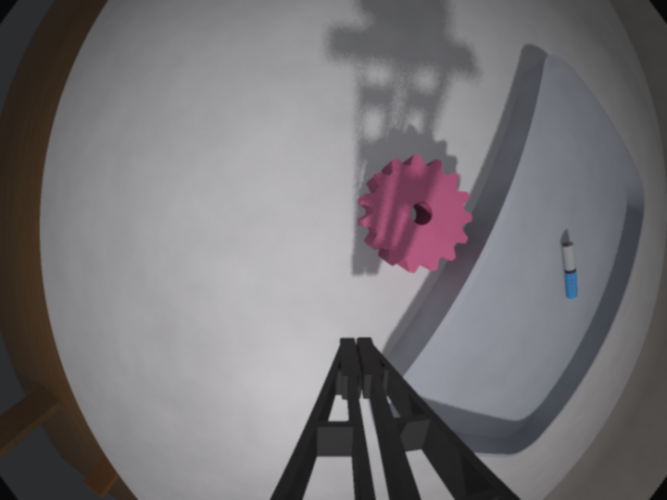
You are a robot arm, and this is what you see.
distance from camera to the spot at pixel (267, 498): 0.161 meters.
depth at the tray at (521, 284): 0.133 meters.
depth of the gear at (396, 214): 0.107 meters.
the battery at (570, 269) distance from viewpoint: 0.124 meters.
